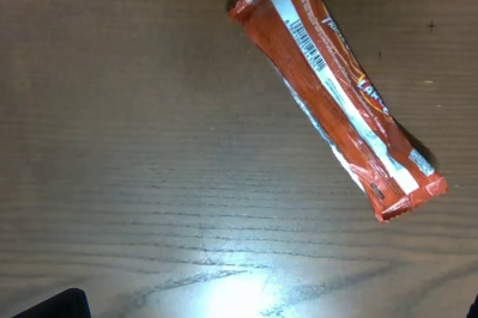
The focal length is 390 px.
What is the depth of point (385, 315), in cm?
28.9
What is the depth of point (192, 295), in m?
0.269
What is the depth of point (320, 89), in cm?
24.3
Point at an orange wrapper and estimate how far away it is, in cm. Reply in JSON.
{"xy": [280, 11], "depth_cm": 22.9}
